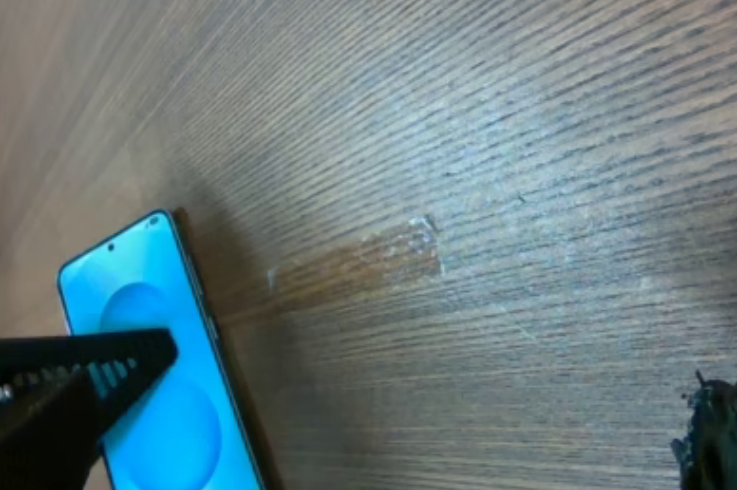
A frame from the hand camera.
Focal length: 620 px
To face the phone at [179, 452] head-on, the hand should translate 8.8 centimeters to the left and 13.1 centimeters down.
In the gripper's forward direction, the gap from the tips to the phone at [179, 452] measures 10.7 centimeters.
